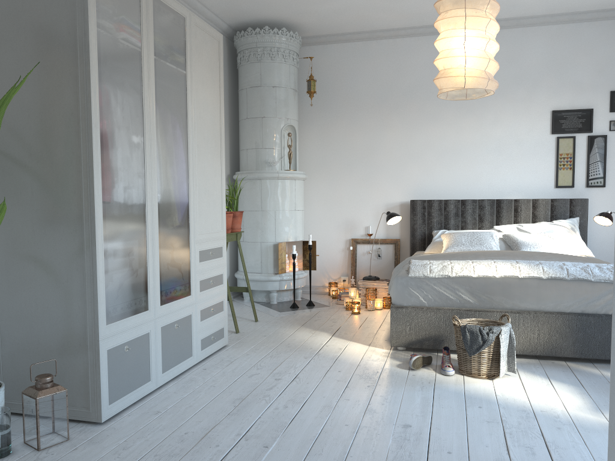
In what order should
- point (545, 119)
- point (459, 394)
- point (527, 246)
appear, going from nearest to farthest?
point (459, 394), point (527, 246), point (545, 119)

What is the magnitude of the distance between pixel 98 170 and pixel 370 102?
3.88 m

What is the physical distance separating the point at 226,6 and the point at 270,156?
4.68 feet

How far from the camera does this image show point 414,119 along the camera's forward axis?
18.4 feet

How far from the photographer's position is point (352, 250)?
19.2 feet

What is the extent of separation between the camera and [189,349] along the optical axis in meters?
3.26

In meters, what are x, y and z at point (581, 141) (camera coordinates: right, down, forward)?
(2.69, -0.97, 5.22)

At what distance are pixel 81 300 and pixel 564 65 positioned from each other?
4.93 metres

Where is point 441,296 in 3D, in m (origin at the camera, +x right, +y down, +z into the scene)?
(0.88, 0.37, 3.51)

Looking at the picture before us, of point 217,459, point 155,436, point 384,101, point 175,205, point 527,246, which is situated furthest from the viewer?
point 384,101

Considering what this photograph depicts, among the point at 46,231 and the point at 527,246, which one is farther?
the point at 527,246

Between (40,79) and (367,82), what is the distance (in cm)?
392

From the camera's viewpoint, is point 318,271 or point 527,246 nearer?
point 527,246

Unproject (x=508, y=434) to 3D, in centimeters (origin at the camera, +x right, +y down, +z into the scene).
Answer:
(88, 85, 232)

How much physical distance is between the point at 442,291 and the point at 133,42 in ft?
9.07

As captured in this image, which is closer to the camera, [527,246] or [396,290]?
[396,290]

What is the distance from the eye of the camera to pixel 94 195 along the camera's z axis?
7.78 feet

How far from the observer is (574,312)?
3333 mm

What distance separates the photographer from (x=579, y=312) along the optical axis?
3.32 m

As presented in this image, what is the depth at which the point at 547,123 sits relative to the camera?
17.4ft

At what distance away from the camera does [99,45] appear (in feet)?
12.6

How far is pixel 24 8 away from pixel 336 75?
3.83 metres

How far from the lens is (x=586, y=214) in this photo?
5.11 meters
